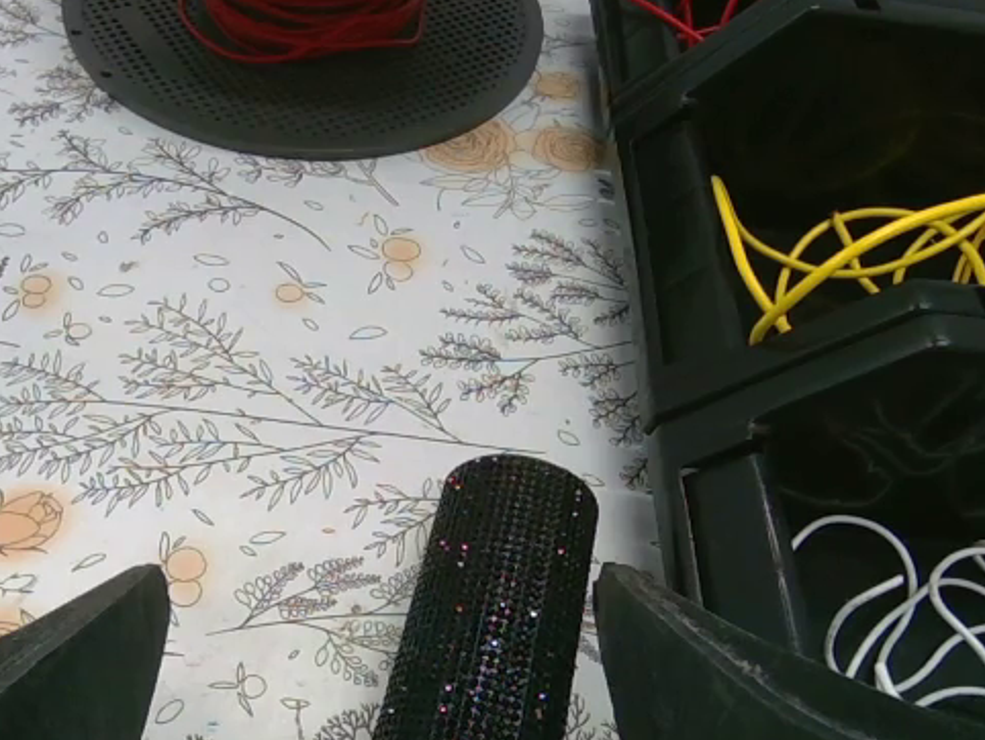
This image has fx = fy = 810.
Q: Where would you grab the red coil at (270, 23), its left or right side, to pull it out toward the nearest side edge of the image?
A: Left.
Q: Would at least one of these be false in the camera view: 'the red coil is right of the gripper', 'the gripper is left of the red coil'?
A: Yes.
